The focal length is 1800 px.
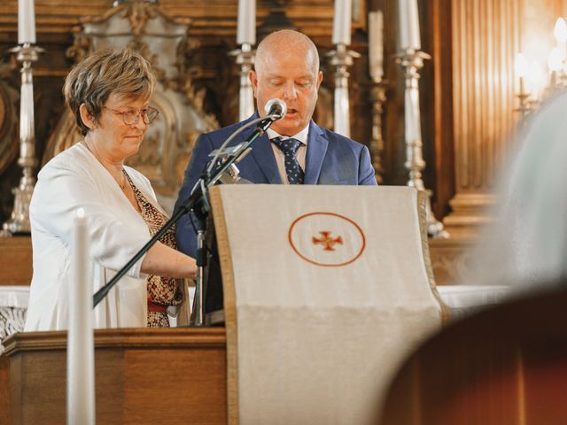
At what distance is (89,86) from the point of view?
4.73m

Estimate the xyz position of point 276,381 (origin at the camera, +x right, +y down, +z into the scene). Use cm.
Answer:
(-1, 32, 338)

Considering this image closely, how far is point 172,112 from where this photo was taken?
860 centimetres

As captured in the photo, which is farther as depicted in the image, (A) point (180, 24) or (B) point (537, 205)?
(A) point (180, 24)

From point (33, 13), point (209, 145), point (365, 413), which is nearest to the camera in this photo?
point (365, 413)

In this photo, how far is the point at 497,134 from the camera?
30.0 feet

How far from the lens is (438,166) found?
9194mm

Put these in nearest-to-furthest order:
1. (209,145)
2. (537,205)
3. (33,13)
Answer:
1. (537,205)
2. (209,145)
3. (33,13)

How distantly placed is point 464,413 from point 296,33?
3.97m

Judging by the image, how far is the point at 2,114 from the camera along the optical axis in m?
8.81

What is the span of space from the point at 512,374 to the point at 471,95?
7808 millimetres

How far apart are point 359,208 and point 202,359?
1.87 ft

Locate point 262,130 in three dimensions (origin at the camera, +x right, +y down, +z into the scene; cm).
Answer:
(-5, -18, 396)

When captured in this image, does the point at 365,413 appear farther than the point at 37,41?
No

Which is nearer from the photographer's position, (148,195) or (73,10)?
(148,195)

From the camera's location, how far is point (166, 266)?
13.3 feet

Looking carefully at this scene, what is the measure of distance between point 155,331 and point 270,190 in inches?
18.9

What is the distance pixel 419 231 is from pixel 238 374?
2.10 ft

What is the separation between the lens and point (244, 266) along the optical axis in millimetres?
3530

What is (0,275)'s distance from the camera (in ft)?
25.6

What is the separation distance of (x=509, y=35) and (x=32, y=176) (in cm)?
260

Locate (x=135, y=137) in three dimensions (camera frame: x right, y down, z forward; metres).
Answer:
(-0.39, -0.20, 4.80)

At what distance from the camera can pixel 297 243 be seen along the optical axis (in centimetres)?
363
